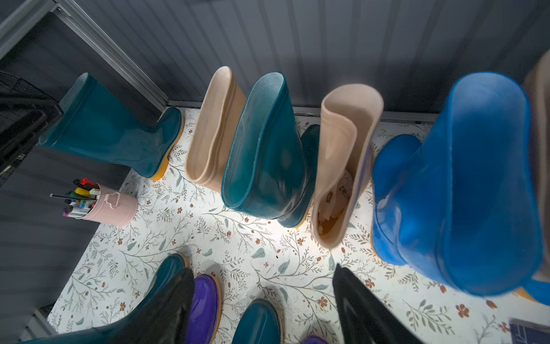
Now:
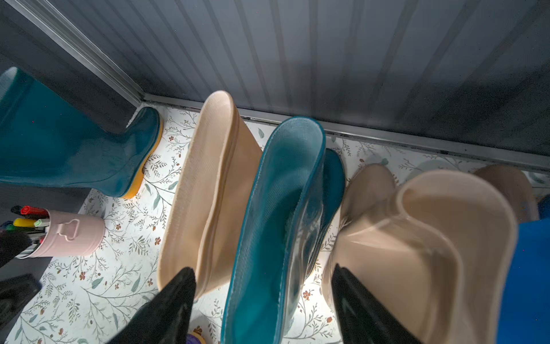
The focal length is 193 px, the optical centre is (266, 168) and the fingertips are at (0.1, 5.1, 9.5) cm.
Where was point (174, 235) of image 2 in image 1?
[193, 156]
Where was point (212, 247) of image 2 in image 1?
[217, 158]
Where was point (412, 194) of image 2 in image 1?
[330, 100]
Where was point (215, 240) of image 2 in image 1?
[219, 154]
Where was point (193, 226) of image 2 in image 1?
[205, 147]
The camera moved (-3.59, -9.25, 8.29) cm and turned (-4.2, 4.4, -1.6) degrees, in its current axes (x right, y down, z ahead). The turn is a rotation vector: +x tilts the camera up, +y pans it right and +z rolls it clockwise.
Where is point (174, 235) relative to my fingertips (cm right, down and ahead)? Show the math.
Same point in image 1: (193, 156)
Lens distortion: small
Corrected for the turn = (193, 156) rotated by (4.2, -4.4, 1.6) degrees = (175, 139)
Disparity in y = 139 - 235 = -96 px
Pixels from centre = 139 - 168 = -29 px
Depth = (focal length · move down - pixels from centre · move ahead) / disparity = (193 · (-9.25) - (-29) · 8.29) / (-96) = (-1785.25 - (-240.41)) / (-96) = -1544.84 / (-96) = 16.1 cm
Right of the camera ≈ -7.7 cm
Down from the camera ≈ 5.2 cm
From the fingertips = (right, down, depth) - fingertips = (-7.7, 5.2, 16.1) - (0.1, 5.1, 9.5) = (-7.8, 0.1, 6.6) cm
Between the fingers? no
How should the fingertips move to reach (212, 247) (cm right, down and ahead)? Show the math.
Same point in image 1: (217, 158)
Lens distortion: small
Corrected for the turn = (217, 158) rotated by (4.2, -4.4, 1.6) degrees = (201, 142)
Disparity in y = 142 - 247 = -105 px
Pixels from centre = 142 - 168 = -26 px
Depth = (focal length · move down - pixels from centre · move ahead) / disparity = (193 · (-9.25) - (-26) · 8.29) / (-105) = (-1785.25 - (-215.54)) / (-105) = -1569.71 / (-105) = 14.9 cm
Right of the camera ≈ -4.2 cm
Down from the camera ≈ 5.7 cm
From the fingertips = (right, down, depth) - fingertips = (-4.2, 5.7, 14.9) - (0.1, 5.1, 9.5) = (-4.3, 0.6, 5.4) cm
Between the fingers? no
